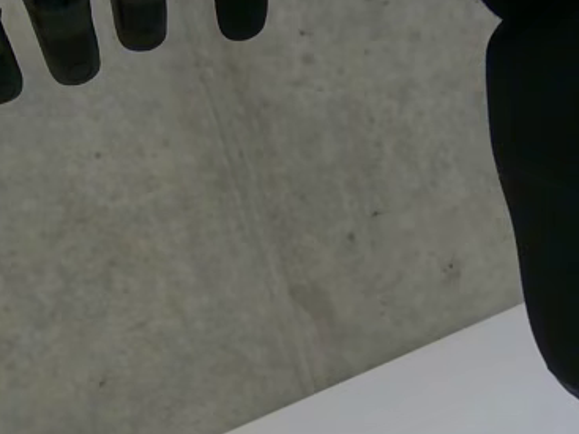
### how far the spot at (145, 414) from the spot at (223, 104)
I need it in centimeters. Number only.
33.3

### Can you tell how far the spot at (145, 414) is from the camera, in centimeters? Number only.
62.3

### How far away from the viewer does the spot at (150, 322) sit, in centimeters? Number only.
62.8

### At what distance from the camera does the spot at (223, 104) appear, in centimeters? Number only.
65.9

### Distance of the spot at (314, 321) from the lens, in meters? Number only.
0.690

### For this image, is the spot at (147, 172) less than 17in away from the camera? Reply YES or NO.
NO

